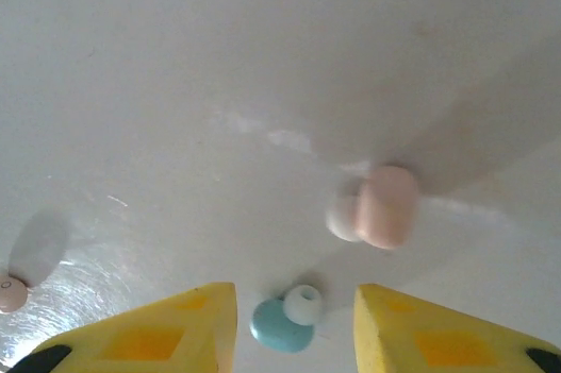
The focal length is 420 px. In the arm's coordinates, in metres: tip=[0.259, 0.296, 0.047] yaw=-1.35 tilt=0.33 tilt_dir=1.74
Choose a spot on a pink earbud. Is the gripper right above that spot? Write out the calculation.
Pink earbud: at (376, 206)
Going straight down, the gripper lands at: (332, 221)
Error right in the image ~ 0.013 m
Error up in the image ~ 0.012 m
Image right, in the arm's axes = (cos(yaw), sin(yaw)) = (cos(-1.35), sin(-1.35)) = (0.219, -0.976)
Image up, in the arm's axes = (-sin(yaw), cos(yaw)) = (0.976, 0.219)
Move = error right * image right + error up * image up = 0.013 * (0.219, -0.976) + 0.012 * (0.976, 0.219) = (0.015, -0.010) m
Goal = tip + move = (0.259, 0.296) + (0.015, -0.010) = (0.274, 0.286) m
Distance to move = sqrt(0.015**2 + (-0.010)**2) = 0.018 m
Lined up (within 0.02 m)? 0.018 < 0.02, so yes
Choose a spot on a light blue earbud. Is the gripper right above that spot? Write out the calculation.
Light blue earbud: at (280, 324)
Going straight down, the gripper lands at: (332, 221)
Error right in the image ~ -0.013 m
Error up in the image ~ -0.038 m
Image right, in the arm's axes = (cos(yaw), sin(yaw)) = (cos(-1.35), sin(-1.35)) = (0.219, -0.976)
Image up, in the arm's axes = (-sin(yaw), cos(yaw)) = (0.976, 0.219)
Move = error right * image right + error up * image up = -0.013 * (0.219, -0.976) + (-0.038) * (0.976, 0.219) = (-0.040, 0.004) m
Goal = tip + move = (0.259, 0.296) + (-0.040, 0.004) = (0.219, 0.300) m
Distance to move = sqrt((-0.040)**2 + 0.004**2) = 0.040 m
Lined up (within 0.02 m)? 0.040 >= 0.02, so no
